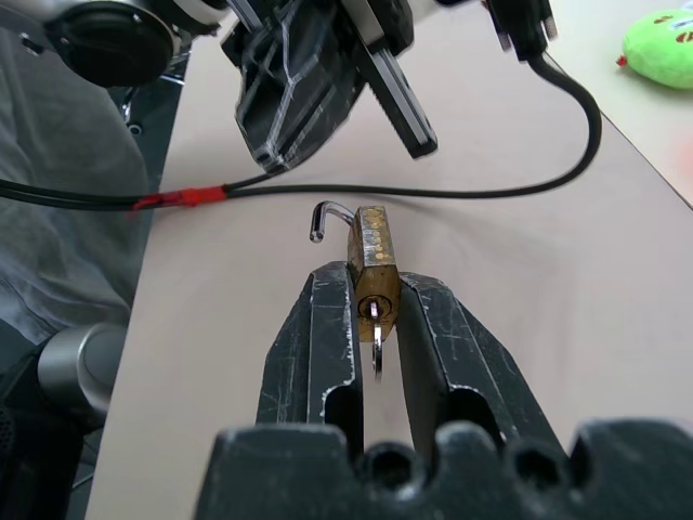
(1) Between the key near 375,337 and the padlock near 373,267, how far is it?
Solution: 1.6 cm.
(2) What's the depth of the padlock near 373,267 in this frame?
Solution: 9.1 cm.
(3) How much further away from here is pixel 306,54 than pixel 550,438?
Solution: 4.7 cm.
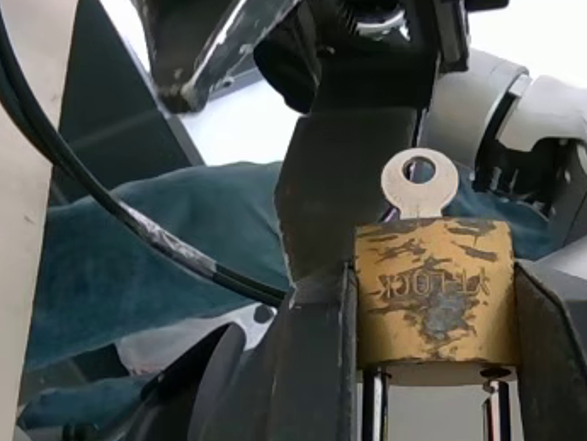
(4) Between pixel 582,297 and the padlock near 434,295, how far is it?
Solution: 1.9 cm.
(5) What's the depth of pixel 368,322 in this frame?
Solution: 9.0 cm.
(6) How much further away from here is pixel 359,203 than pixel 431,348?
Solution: 5.3 cm.
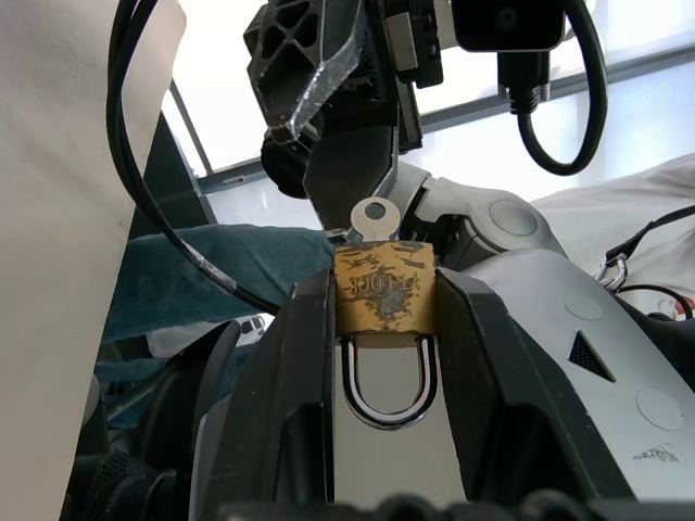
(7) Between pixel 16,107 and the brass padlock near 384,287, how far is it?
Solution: 23.2 cm.
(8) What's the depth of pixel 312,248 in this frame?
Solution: 83.8 cm.
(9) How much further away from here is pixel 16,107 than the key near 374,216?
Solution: 10.0 cm.
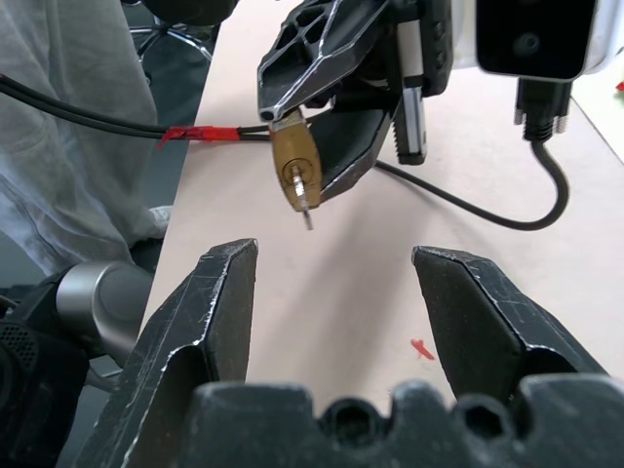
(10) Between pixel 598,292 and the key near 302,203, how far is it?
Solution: 25.2 cm.
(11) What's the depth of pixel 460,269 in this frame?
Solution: 8.0 cm.
